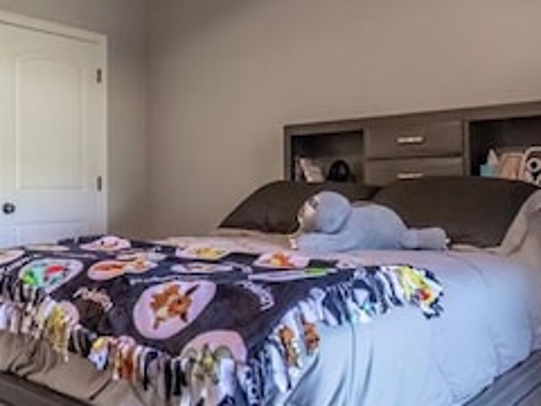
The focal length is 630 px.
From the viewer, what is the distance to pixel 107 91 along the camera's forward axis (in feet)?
13.9

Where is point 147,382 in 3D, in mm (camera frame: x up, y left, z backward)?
(-352, 249, -1245)

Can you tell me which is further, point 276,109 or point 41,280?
point 276,109

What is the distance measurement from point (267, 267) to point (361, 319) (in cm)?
31

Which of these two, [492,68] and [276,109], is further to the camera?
[276,109]

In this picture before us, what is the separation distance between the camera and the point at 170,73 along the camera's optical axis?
4.41m

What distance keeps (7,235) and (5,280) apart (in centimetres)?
217

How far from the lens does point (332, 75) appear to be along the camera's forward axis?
142 inches

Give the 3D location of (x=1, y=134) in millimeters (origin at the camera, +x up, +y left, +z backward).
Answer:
(414, 1622, -3574)

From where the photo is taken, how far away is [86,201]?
4.13 m

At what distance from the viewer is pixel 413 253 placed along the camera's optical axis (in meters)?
2.11

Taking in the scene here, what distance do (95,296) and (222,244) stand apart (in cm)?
72

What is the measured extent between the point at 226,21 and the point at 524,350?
9.26 feet

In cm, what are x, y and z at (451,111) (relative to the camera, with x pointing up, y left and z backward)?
(43, -81, -304)

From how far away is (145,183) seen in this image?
4.56 meters

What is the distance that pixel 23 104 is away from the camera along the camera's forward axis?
3694 mm

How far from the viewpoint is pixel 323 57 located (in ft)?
11.9

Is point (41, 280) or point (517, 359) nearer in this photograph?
point (41, 280)

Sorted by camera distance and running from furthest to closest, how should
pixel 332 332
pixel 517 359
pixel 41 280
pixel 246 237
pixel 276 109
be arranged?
pixel 276 109, pixel 246 237, pixel 517 359, pixel 41 280, pixel 332 332

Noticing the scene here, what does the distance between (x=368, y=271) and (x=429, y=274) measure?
0.24m

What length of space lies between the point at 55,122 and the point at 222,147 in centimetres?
109

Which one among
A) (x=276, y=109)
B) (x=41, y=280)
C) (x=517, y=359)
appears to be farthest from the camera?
(x=276, y=109)
